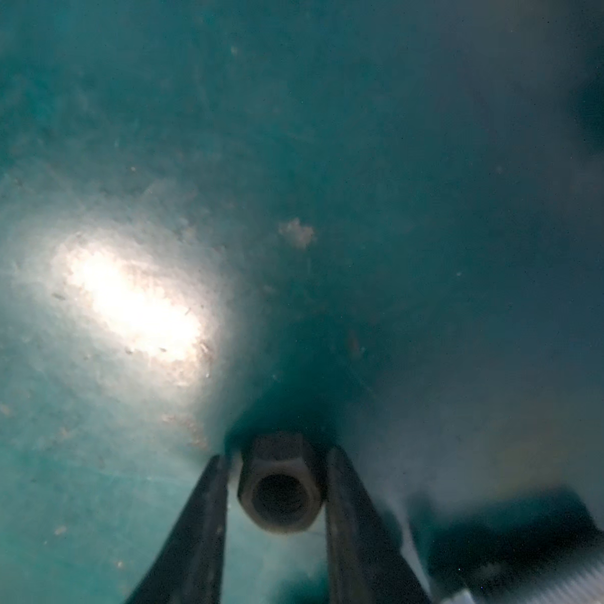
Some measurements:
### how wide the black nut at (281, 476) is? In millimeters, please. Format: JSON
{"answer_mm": 21}

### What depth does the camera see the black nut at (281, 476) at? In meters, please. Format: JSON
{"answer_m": 0.090}

